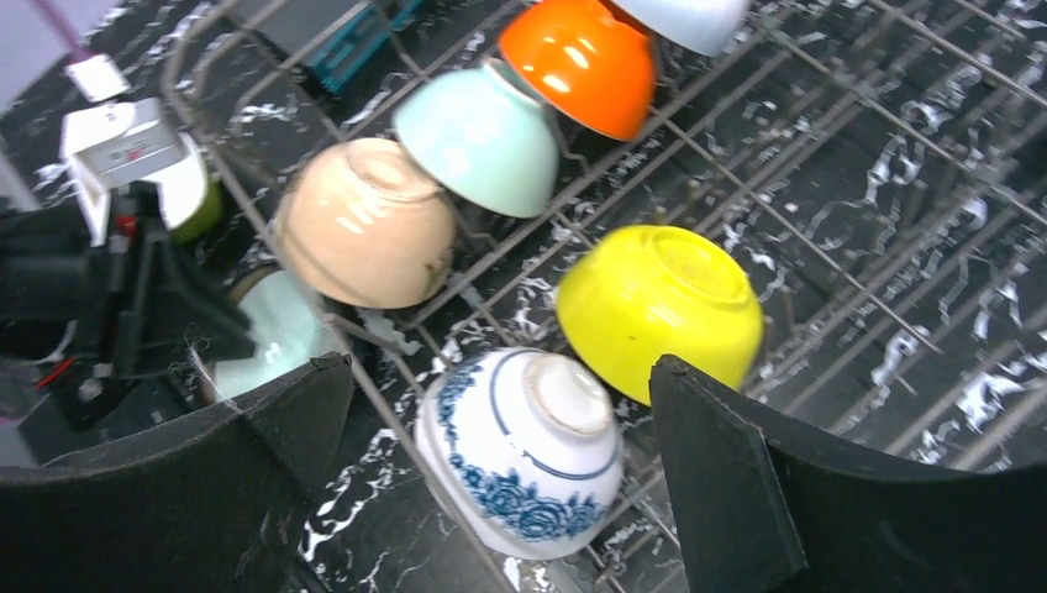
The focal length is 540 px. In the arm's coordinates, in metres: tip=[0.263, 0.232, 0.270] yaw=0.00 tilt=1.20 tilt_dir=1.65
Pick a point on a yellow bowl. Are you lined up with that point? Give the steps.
Yellow bowl: at (656, 297)
Where the gripper would land, going straight down: (549, 409)
Error right in the image ~ 0.052 m
Error up in the image ~ 0.050 m
Image right, in the arm's axes = (cos(yaw), sin(yaw)) = (cos(0.00), sin(0.00)) = (1.000, 0.000)
Image up, in the arm's axes = (-sin(yaw), cos(yaw)) = (0.000, 1.000)
Move = error right * image right + error up * image up = 0.052 * (1.000, 0.000) + 0.050 * (0.000, 1.000) = (0.052, 0.050) m
Target = tip + move = (0.263, 0.232) + (0.052, 0.050) = (0.315, 0.282) m
Distance to move = sqrt(0.052**2 + 0.050**2) = 0.072 m
Lined up (within 0.02 m)? 0.072 >= 0.02, so no
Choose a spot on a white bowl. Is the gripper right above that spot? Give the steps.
White bowl: at (517, 439)
Where the gripper would land, going straight down: (549, 409)
Error right in the image ~ -0.014 m
Error up in the image ~ -0.013 m
Image right, in the arm's axes = (cos(yaw), sin(yaw)) = (cos(0.00), sin(0.00)) = (1.000, 0.000)
Image up, in the arm's axes = (-sin(yaw), cos(yaw)) = (0.000, 1.000)
Move = error right * image right + error up * image up = -0.014 * (1.000, 0.000) + (-0.013) * (0.000, 1.000) = (-0.014, -0.013) m
Target = tip + move = (0.263, 0.232) + (-0.014, -0.013) = (0.249, 0.219) m
Distance to move = sqrt((-0.014)**2 + (-0.013)**2) = 0.019 m
Lined up (within 0.02 m)? 0.019 < 0.02, so yes
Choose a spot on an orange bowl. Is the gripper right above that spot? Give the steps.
Orange bowl: at (572, 43)
Where the gripper would land, going straight down: (549, 409)
Error right in the image ~ 0.016 m
Error up in the image ~ 0.226 m
Image right, in the arm's axes = (cos(yaw), sin(yaw)) = (cos(0.00), sin(0.00)) = (1.000, 0.000)
Image up, in the arm's axes = (-sin(yaw), cos(yaw)) = (0.000, 1.000)
Move = error right * image right + error up * image up = 0.016 * (1.000, 0.000) + 0.226 * (0.000, 1.000) = (0.016, 0.226) m
Target = tip + move = (0.263, 0.232) + (0.016, 0.226) = (0.279, 0.458) m
Distance to move = sqrt(0.016**2 + 0.226**2) = 0.227 m
Lined up (within 0.02 m)? 0.227 >= 0.02, so no
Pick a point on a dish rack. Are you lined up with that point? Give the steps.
Dish rack: at (878, 93)
Where the gripper would land, going straight down: (549, 409)
Error right in the image ~ 0.247 m
Error up in the image ~ 0.254 m
Image right, in the arm's axes = (cos(yaw), sin(yaw)) = (cos(0.00), sin(0.00)) = (1.000, 0.000)
Image up, in the arm's axes = (-sin(yaw), cos(yaw)) = (0.000, 1.000)
Move = error right * image right + error up * image up = 0.247 * (1.000, 0.000) + 0.254 * (0.000, 1.000) = (0.247, 0.254) m
Target = tip + move = (0.263, 0.232) + (0.247, 0.254) = (0.510, 0.486) m
Distance to move = sqrt(0.247**2 + 0.254**2) = 0.354 m
Lined up (within 0.02 m)? 0.354 >= 0.02, so no
